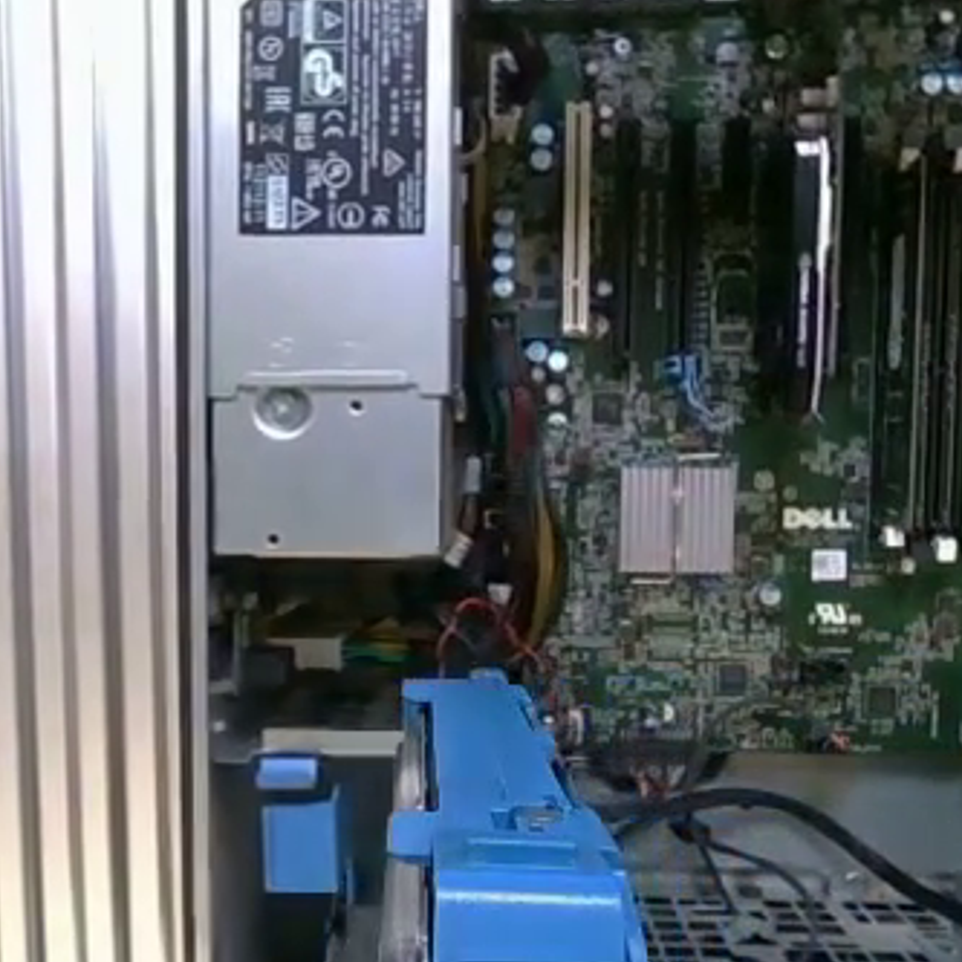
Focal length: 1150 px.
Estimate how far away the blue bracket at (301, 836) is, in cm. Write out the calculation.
True size ≈ 4.1 cm
Edge pixels: (294, 755), (307, 893)
Size in the image = √((307 - 294)² + (893 - 755)²) = 139 px
Depth = focal length × true size / size in the image = 1150 × 4.1 / 139 = 33.9 cm
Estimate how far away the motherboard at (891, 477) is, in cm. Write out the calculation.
True size ≈ 29.0 cm
Edge pixels: (891, 1), (891, 749)
Size in the image = 749 - 1 = 748 px
Depth = focal length × true size / size in the image = 1150 × 29.0 / 748 = 44.6 cm
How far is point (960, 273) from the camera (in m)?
0.437
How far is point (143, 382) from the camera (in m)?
0.491
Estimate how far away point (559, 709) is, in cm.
45.9
